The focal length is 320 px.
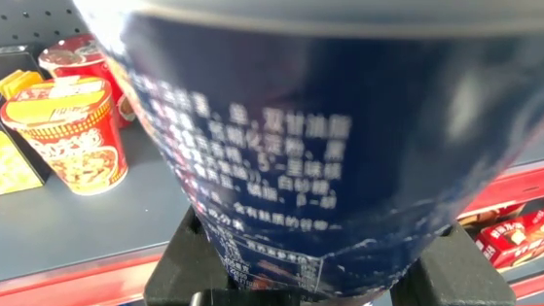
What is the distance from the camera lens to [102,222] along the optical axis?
0.323 m

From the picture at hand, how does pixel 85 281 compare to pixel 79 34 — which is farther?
pixel 79 34

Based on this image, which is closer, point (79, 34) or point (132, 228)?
point (132, 228)

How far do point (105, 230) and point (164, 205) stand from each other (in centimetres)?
6.0

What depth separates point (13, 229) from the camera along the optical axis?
1.042ft

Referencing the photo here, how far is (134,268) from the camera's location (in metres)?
0.279

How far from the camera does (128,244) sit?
0.305 m

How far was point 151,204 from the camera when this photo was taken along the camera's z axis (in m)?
0.340

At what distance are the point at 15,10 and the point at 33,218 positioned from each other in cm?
28.3

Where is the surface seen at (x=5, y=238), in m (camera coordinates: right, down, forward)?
(-0.257, 0.083, 0.311)

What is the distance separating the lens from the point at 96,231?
315mm

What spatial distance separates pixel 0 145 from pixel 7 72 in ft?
0.520

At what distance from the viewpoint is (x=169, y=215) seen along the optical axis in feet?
1.076

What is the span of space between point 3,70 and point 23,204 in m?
0.200

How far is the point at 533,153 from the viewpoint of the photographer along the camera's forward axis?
397 millimetres

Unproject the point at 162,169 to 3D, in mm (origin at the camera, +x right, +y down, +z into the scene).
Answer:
(-130, 20, 380)

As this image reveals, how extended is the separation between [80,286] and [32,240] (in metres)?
0.083

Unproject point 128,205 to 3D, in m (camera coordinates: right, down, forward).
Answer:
(-0.152, 0.056, 0.340)

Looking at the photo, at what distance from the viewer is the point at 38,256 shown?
0.295 metres

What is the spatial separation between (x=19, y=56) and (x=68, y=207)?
0.229 m
